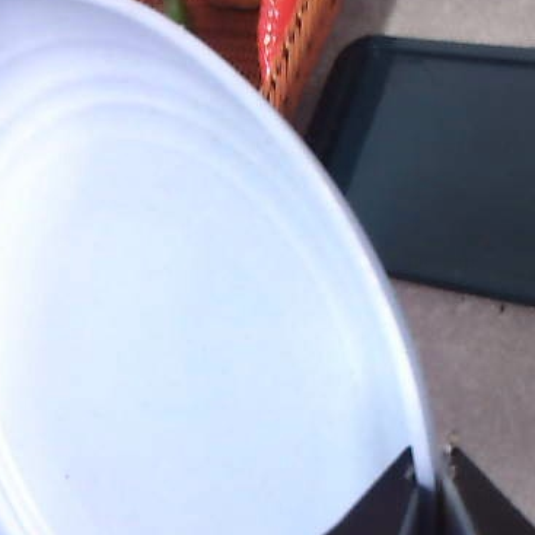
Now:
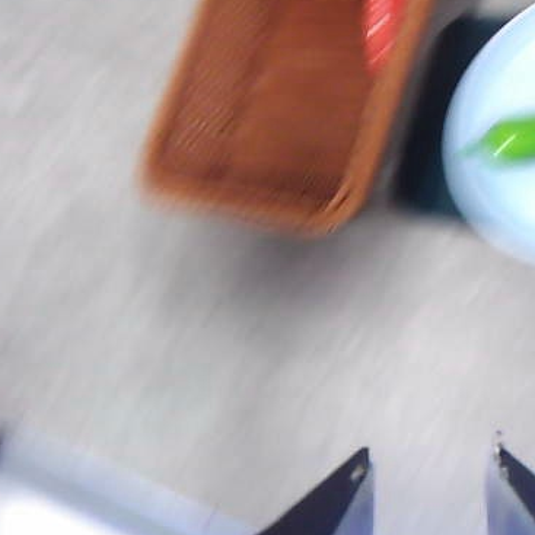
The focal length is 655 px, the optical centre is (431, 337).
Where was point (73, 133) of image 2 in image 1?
out of view
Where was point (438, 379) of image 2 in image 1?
hidden
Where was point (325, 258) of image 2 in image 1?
hidden
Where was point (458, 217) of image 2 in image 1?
hidden
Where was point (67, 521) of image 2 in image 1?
out of view
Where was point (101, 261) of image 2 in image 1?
out of view
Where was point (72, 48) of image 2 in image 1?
out of view
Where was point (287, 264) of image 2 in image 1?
hidden
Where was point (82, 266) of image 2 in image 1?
out of view
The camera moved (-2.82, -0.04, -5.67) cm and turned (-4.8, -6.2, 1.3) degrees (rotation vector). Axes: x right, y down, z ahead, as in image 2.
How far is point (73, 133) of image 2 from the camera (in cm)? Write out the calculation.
Match in image 1: out of view, so can't triangulate
Estimated depth ~ 62.8 cm
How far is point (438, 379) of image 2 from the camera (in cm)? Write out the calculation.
Match in image 1: hidden, so can't triangulate
Estimated depth ~ 44.1 cm
